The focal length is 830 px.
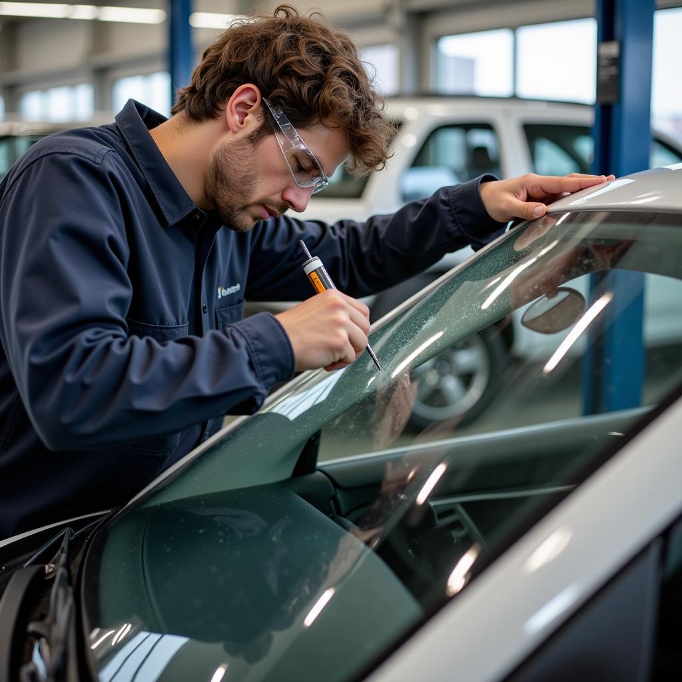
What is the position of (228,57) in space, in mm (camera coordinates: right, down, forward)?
(-217, -548, 1596)

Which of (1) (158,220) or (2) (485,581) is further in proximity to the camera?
(1) (158,220)

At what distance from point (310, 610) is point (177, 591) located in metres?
0.21

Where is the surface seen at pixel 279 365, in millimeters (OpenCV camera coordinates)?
(-92, 36, 1228)

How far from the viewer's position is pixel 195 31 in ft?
41.2

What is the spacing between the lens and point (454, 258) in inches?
167

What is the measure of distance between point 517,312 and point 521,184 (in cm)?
34

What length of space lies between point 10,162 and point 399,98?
2718 millimetres

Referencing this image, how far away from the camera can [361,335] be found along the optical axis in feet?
4.22

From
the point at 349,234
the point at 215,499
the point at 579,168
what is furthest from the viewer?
the point at 579,168

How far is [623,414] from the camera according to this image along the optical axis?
1617 mm

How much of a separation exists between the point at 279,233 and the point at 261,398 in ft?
2.95

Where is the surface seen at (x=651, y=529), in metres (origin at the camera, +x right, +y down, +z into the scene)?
(0.32, 0.20, 0.86)

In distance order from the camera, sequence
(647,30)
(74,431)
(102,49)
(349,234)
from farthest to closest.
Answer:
(102,49) > (647,30) > (349,234) > (74,431)

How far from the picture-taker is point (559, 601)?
83 centimetres

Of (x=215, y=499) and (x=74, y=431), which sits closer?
(x=74, y=431)

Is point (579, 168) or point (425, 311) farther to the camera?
point (579, 168)

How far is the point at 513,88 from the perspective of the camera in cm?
972

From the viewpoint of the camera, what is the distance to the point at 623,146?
263cm

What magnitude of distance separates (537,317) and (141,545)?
81cm

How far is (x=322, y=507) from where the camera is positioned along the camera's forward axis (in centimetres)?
141

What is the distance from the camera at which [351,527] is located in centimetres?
125

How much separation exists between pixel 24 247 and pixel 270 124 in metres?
0.51
